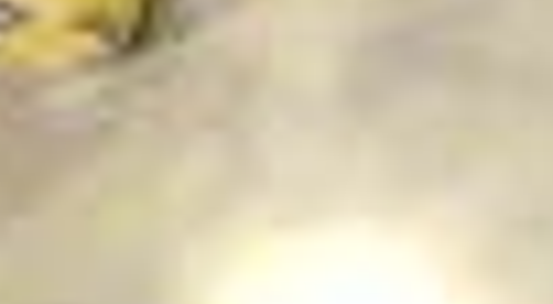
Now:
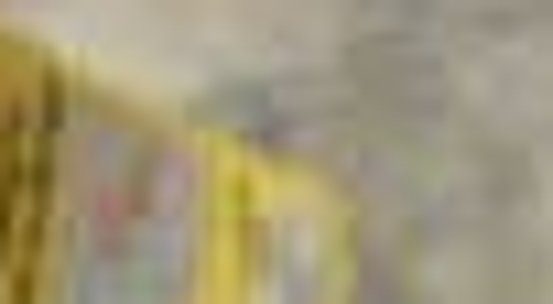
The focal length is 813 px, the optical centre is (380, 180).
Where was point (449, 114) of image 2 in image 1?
out of view
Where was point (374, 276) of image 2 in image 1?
out of view
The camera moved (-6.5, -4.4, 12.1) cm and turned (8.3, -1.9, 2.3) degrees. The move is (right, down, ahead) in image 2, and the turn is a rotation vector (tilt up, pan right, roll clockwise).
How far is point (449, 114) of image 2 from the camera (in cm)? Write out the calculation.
Same point in image 1: out of view, so can't triangulate
Estimated depth ~ 12.2 cm
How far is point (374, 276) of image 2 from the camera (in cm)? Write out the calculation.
Same point in image 1: out of view, so can't triangulate
Estimated depth ~ 11.9 cm
